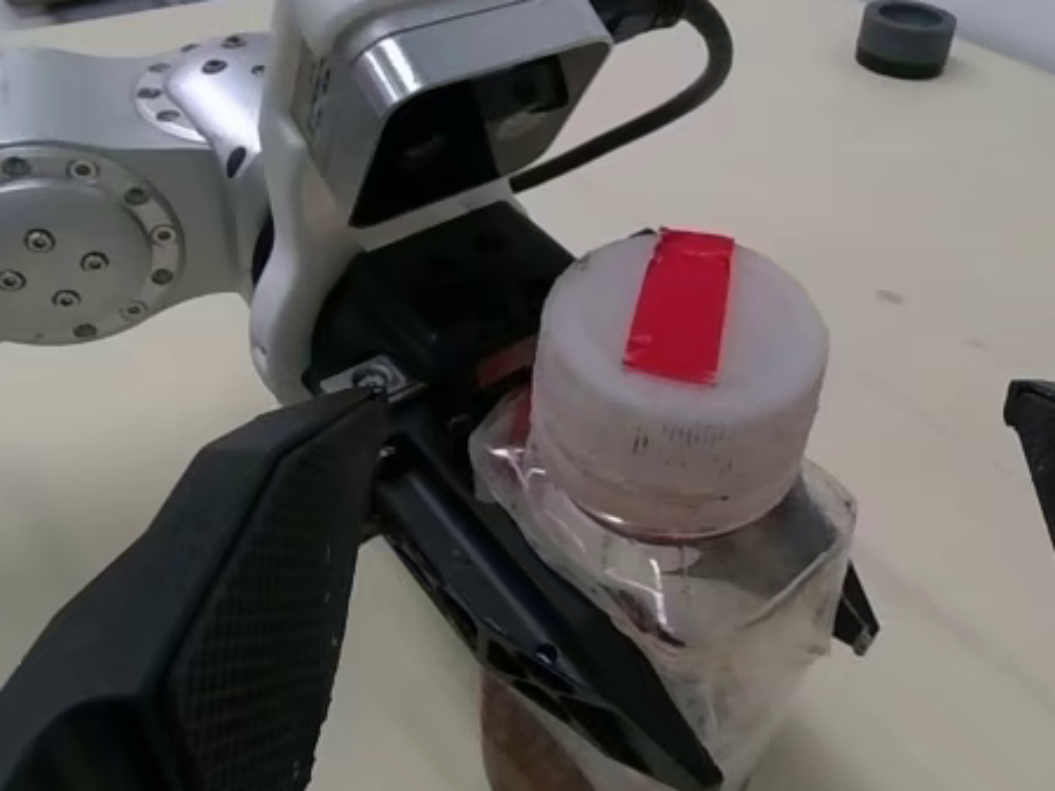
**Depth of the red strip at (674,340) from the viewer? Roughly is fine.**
around 12 centimetres

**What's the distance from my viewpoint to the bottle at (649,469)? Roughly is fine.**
around 12 centimetres

